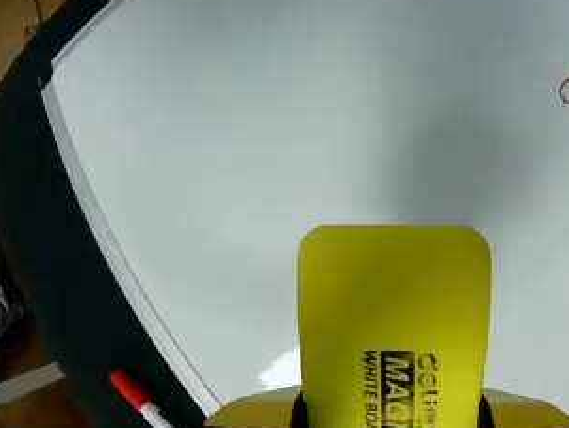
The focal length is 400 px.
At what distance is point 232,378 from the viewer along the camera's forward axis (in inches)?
10.56

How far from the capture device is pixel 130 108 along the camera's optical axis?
0.987 ft

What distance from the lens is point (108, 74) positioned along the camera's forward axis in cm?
31.1

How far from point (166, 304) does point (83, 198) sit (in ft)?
0.385

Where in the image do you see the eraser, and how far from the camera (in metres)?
[390,374], 0.089 metres

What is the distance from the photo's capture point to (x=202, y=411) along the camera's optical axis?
0.279 meters

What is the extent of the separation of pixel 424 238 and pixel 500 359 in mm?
193

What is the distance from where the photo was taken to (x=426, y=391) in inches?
3.40

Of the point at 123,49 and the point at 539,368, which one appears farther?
the point at 123,49

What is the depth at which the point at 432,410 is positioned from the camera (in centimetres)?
8.5

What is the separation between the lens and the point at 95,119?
311 mm

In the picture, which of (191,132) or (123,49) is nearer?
(191,132)

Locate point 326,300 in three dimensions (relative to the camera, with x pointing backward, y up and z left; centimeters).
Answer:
(-9.4, -2.1, -1.0)

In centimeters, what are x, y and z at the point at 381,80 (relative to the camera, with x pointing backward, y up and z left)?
(-25.0, 9.0, -6.2)

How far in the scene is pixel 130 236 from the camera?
29.4 centimetres

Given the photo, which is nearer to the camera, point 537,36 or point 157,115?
point 537,36

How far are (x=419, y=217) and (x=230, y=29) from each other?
7.81 inches

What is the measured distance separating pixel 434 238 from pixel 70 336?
34.6 centimetres
